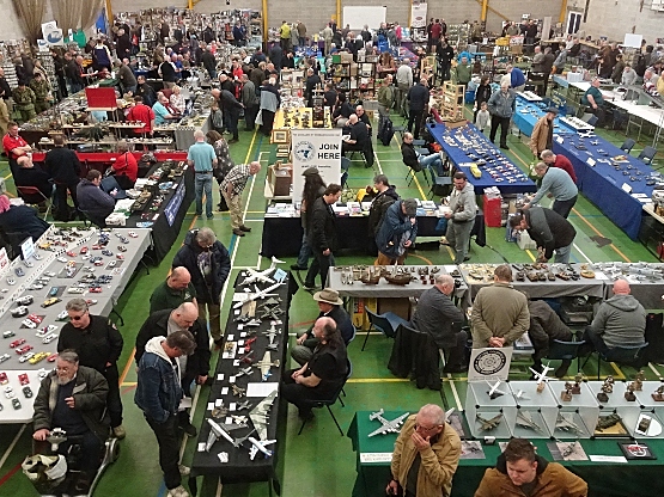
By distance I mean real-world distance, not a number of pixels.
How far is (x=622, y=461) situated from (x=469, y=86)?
1534cm

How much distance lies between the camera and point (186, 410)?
5938mm

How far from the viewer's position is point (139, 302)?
8470mm

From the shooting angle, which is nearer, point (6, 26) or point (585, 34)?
point (6, 26)

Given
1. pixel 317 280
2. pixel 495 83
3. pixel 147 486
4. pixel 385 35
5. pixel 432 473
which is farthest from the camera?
pixel 385 35

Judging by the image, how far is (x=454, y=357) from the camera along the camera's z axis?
23.1ft

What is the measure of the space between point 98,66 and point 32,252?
15.7 meters

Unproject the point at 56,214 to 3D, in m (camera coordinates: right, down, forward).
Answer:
(-5.05, -0.62, 10.76)

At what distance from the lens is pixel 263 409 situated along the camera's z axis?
5333 mm

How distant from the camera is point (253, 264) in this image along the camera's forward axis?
949cm

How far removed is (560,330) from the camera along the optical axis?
267 inches

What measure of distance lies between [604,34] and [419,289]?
22.0 meters

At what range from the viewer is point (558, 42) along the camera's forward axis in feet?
84.5

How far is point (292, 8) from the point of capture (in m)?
27.7

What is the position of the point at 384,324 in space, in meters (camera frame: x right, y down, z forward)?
(0.61, 0.89, 6.87)

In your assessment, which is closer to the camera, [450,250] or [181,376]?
[181,376]

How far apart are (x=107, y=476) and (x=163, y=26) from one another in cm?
2227

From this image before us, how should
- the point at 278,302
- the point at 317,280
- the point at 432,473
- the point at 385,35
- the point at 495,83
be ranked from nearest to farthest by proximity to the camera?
the point at 432,473
the point at 278,302
the point at 317,280
the point at 495,83
the point at 385,35

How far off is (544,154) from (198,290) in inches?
237

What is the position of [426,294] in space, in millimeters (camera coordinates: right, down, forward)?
(1037, 506, 6458)

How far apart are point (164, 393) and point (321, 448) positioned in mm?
1963

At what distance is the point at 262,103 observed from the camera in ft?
51.5
